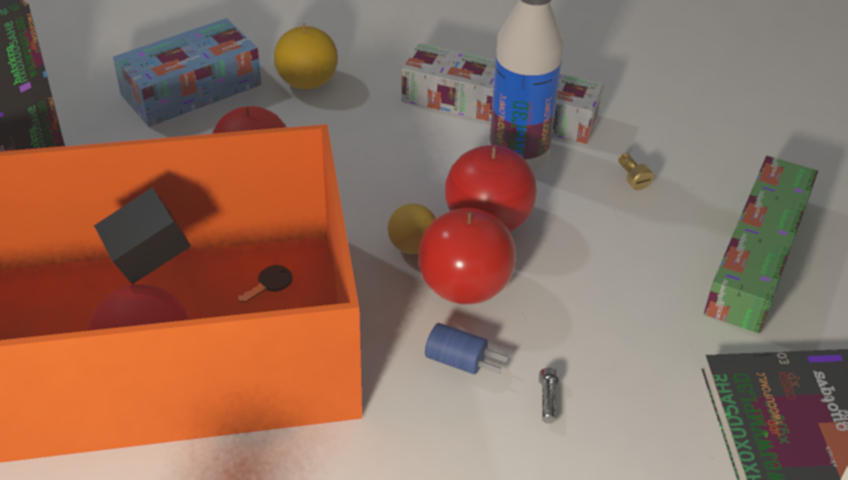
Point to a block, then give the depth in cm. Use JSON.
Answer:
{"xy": [142, 236], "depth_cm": 80.5}

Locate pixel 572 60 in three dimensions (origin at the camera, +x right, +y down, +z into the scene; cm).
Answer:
(15.5, -18.7, 116.3)

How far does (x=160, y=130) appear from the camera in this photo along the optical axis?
1.063m

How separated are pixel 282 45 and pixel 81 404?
1.484ft

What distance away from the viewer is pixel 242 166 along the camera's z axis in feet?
2.918

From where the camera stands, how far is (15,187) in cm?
86.6

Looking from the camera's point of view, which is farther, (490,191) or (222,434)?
(490,191)

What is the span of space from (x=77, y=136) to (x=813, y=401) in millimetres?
692

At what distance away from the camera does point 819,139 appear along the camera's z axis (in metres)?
1.075

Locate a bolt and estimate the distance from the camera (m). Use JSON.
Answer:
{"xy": [548, 393], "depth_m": 0.827}

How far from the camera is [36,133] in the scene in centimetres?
97.5

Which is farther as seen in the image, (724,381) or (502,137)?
(502,137)

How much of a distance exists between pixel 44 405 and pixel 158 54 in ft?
1.420

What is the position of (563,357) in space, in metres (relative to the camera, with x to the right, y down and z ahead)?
(0.109, 0.092, 0.868)

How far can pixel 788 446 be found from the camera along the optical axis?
0.790 meters

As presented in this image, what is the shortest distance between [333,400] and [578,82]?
1.417 feet

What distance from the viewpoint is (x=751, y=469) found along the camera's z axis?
0.775 meters

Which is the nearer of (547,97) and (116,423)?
(116,423)

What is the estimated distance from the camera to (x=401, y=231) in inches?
36.25
